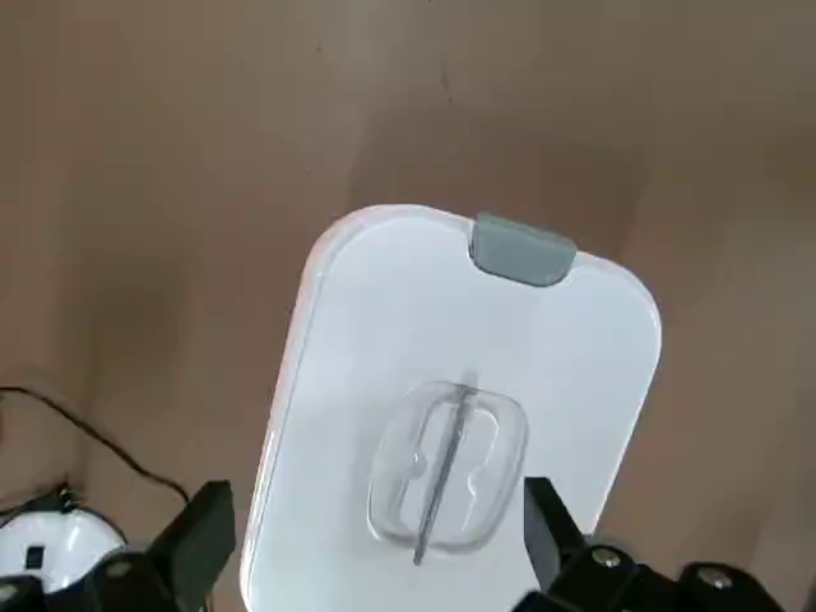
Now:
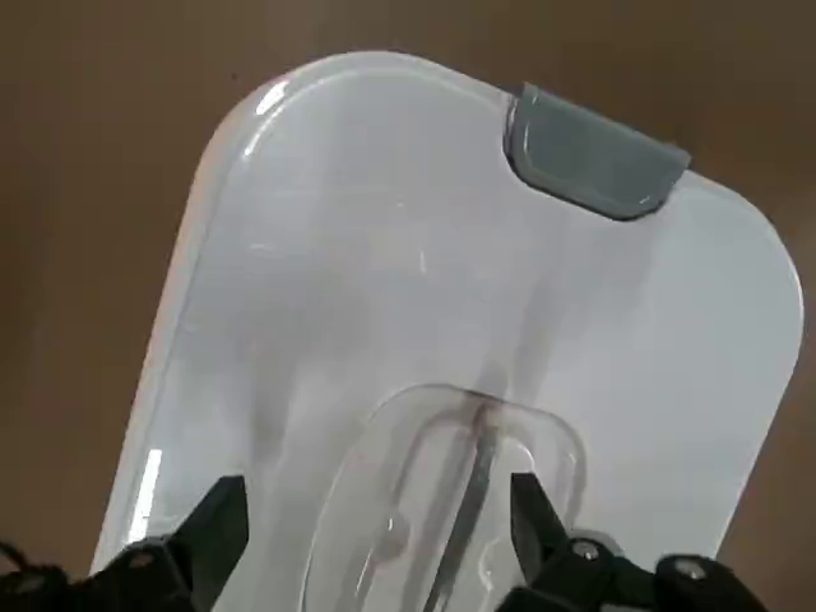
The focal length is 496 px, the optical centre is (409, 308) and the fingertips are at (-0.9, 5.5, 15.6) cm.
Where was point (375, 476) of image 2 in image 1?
[406, 431]
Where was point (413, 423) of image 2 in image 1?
[426, 402]
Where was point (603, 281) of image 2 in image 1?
[532, 321]
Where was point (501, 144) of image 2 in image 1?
[468, 251]
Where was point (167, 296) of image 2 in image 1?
[289, 351]
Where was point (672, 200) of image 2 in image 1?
[571, 274]
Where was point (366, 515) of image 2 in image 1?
[402, 453]
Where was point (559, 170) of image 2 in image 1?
[500, 264]
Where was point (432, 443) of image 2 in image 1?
[438, 412]
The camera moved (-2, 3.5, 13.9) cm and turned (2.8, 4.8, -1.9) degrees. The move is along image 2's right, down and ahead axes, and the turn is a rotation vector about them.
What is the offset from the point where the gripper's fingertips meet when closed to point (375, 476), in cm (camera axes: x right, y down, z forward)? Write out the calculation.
Match in image 1: (406, 431)
Lens distortion: small
With the camera's turn undone = (406, 431) rotated by (-2.8, -4.8, 1.9) degrees = (359, 457)
Disparity in y = 457 − 476 = -19 px
Pixels from centre = 457 − 308 = 149 px
Depth = (focal length × move down − pixels from centre × move ahead) ÷ disparity = (496 × 3.5 − 149 × 13.9) ÷ (-19) = (1736 − 2071.1) ÷ (-19) = -335.1 ÷ (-19) = 17.6 cm
Right of the camera = (x − centre x) × depth ÷ focal length = (375 − 409) × 17.6 ÷ 496 = -1.2 cm
Down from the camera = (y − centre y) × depth ÷ focal length = (476 − 308) × 17.6 ÷ 496 = 6.0 cm
Offset = (right, down, depth) − fingertips = (-1.2, 6.0, 17.6) − (-0.9, 5.5, 15.6) = (-0.3, 0.5, 2.0) cm
Would closing now pinch that exact spot? no
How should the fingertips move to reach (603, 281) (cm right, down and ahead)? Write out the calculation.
Match in image 1: (532, 321)
Lens distortion: small
With the camera's turn undone = (532, 321) rotated by (-2.8, -4.8, 1.9) degrees = (488, 348)
Disparity in x = 488 − 603 = -115 px
Pixels from centre = 488 − 409 = 79 px
Depth = (focal length × move right − pixels from centre × move ahead) ÷ disparity = (496 × (-2) − 79 × 13.9) ÷ (-115) = (-992 − 1098.1) ÷ (-115) = -2090.1 ÷ (-115) = 18.2 cm
Right of the camera = (x − centre x) × depth ÷ focal length = (603 − 409) × 18.2 ÷ 496 = 7.1 cm
Down from the camera = (y − centre y) × depth ÷ focal length = (281 − 308) × 18.2 ÷ 496 = -1.0 cm
Offset = (right, down, depth) − fingertips = (7.1, -1.0, 18.2) − (-0.9, 5.5, 15.6) = (8.0, -6.5, 2.6) cm
Would closing now pinch that exact spot? no
